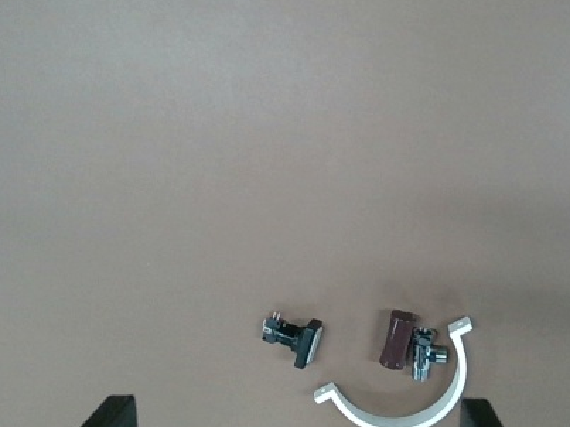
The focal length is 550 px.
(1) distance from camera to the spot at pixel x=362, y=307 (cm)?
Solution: 62.1 centimeters.
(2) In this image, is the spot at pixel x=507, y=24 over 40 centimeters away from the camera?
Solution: Yes.
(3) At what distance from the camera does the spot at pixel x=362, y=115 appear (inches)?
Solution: 23.0 inches.
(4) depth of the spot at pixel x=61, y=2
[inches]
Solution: 24.2 inches.
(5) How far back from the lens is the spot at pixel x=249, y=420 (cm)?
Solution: 66.7 centimeters.
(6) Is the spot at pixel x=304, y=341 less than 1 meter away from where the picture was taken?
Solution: Yes.
